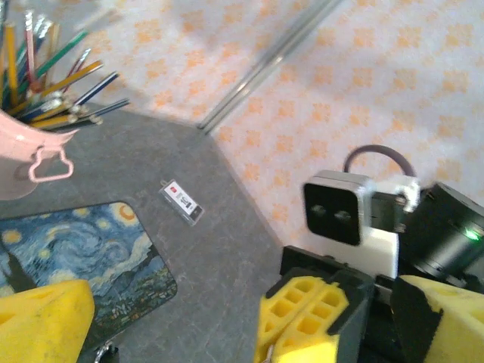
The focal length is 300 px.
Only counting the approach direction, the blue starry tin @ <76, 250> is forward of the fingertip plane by 14.7 cm.
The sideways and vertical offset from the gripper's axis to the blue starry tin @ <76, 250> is 15.3 cm to the left and 10.4 cm down.
